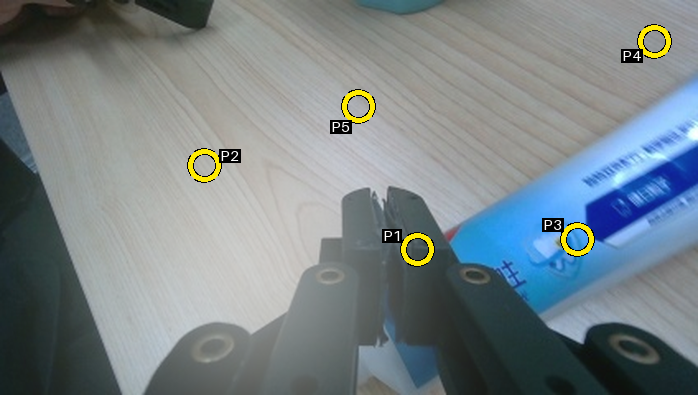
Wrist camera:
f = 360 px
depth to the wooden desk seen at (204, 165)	18.0 centimetres
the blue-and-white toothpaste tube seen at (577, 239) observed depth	10.6 centimetres
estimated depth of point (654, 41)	16.3 centimetres
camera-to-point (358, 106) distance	17.9 centimetres
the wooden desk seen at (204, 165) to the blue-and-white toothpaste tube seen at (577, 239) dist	16.1 centimetres
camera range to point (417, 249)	7.5 centimetres
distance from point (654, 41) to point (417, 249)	17.4 centimetres
